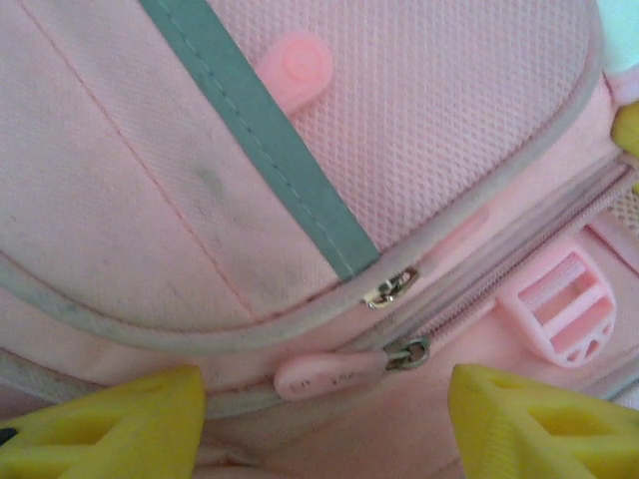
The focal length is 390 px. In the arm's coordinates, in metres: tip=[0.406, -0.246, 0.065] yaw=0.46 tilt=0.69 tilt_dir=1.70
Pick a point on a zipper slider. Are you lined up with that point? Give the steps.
Zipper slider: pixel (307, 376)
Going straight down, the gripper lands at: (325, 384)
Offset right in the picture ≈ -0.004 m
Offset up in the picture ≈ 0.002 m
Picture right, in the arm's axes = (cos(yaw), sin(yaw)) = (cos(0.46), sin(0.46)) = (0.896, 0.444)
Picture up, in the arm's axes = (-sin(yaw), cos(yaw)) = (-0.444, 0.896)
Move = offset right × picture right + offset up × picture up = -0.004 × (0.896, 0.444) + 0.002 × (-0.444, 0.896) = (-0.004, 0.000) m
New position = tip + move = (0.406, -0.246) + (-0.004, 0.000) = (0.402, -0.246) m
Length of the move = √((-0.004)² + 0.000²) = 0.004 m
Lined up (within 0.02 m)? 0.004 < 0.02, so yes
